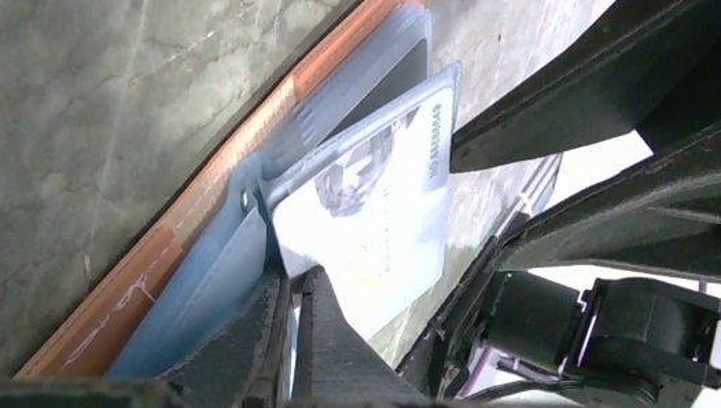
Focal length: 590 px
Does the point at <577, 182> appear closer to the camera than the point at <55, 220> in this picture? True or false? false
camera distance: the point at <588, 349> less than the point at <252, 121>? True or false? false
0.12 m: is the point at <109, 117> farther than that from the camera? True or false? false
